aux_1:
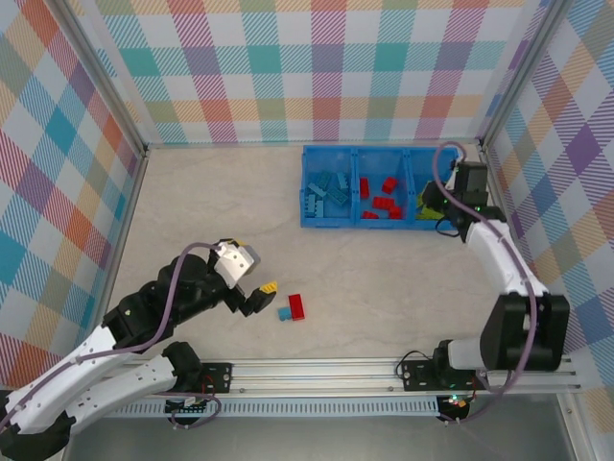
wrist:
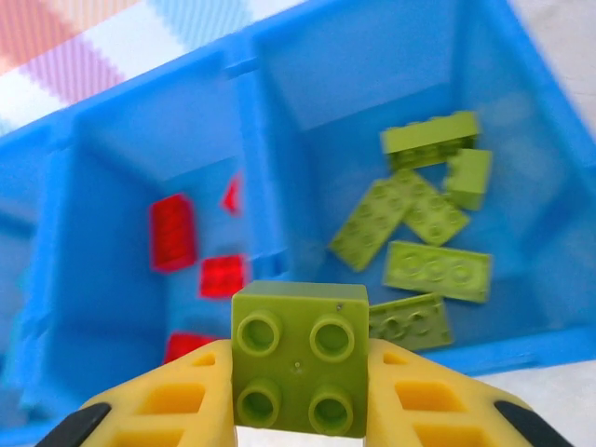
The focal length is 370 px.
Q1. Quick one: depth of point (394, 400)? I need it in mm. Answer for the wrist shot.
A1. 64 mm

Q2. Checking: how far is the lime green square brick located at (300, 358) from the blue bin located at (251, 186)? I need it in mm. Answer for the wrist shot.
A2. 131 mm

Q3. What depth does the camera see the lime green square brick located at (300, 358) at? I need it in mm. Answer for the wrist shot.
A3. 80 mm

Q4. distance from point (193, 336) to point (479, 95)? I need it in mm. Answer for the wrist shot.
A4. 268 mm

